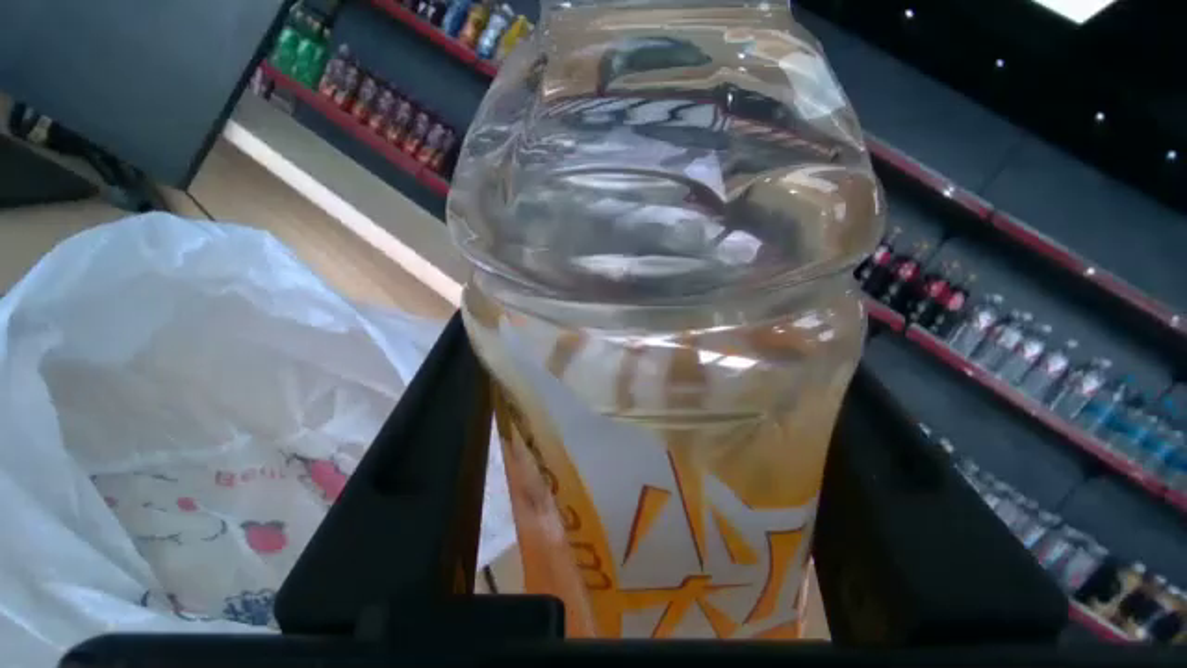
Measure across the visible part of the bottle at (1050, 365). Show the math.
Actual span ≈ 19.8 cm
Edge pixels: (1030, 394), (1069, 340)
Span in the image = √((1069 − 1030)² + (394 − 340)²) = 67 px
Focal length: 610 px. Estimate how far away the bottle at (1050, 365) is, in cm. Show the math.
Depth = focal length × actual span / span in the image = 610 × 19.8 / 67 = 180.3 cm
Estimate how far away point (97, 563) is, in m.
0.32
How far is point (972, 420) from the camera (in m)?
1.81
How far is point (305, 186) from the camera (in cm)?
54.7
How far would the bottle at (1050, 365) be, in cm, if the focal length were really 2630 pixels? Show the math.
Depth = focal length × actual span / span in the image = 2630 × 19.8 / 67 = 777.2 cm
